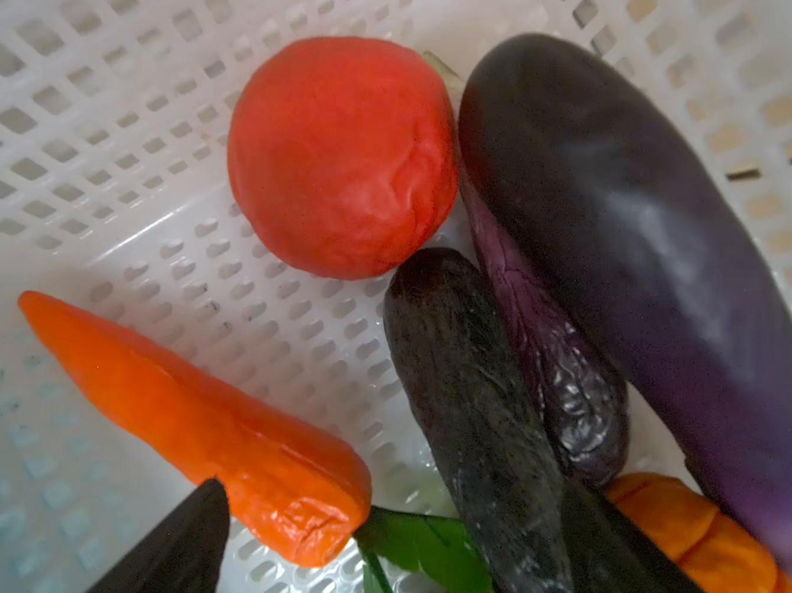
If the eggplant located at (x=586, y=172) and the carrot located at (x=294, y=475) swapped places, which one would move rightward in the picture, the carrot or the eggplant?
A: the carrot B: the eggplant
A
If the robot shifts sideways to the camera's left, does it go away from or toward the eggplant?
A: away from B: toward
A
